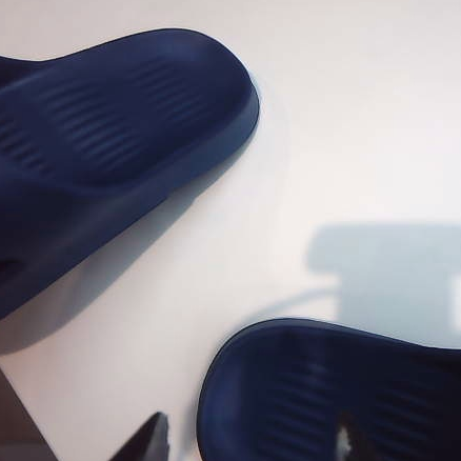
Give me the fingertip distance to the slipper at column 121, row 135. 184 mm
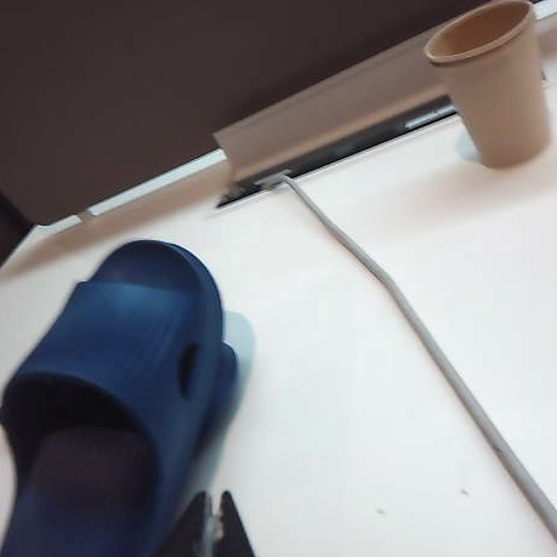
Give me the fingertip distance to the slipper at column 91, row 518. 254 mm
